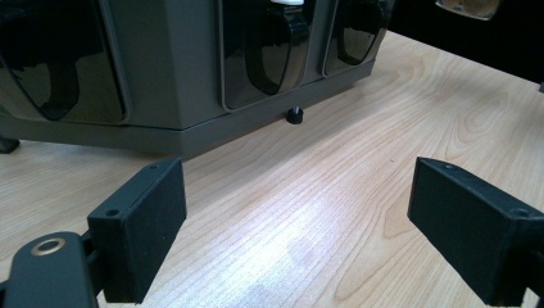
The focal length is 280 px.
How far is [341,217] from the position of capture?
0.177m

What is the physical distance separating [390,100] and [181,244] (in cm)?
26.9

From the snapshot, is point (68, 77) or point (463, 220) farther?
point (68, 77)

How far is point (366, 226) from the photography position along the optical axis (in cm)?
17.4

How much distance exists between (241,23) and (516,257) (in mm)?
148

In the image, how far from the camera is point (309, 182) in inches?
7.76

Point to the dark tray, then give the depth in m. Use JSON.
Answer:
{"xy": [159, 71], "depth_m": 0.142}

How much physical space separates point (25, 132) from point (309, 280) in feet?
0.629

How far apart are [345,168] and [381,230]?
5.6cm

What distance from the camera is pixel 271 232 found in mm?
162

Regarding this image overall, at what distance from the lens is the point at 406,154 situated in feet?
0.783

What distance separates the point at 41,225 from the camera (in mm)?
146

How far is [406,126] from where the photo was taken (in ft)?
0.904

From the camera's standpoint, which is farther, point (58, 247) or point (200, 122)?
point (200, 122)

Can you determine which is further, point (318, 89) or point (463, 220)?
point (318, 89)

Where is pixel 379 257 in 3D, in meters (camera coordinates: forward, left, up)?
(0.158, -0.061, -0.059)

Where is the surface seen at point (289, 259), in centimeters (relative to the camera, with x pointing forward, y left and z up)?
(15.0, -0.9, -5.7)

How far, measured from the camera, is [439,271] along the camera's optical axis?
6.14 inches
